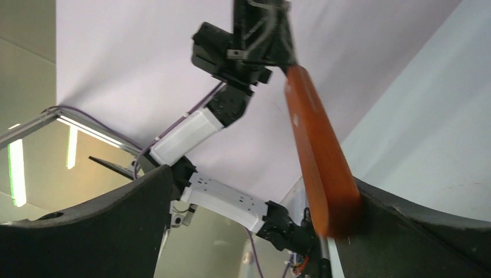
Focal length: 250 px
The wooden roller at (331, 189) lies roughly 5.9 centimeters from the fingertips.
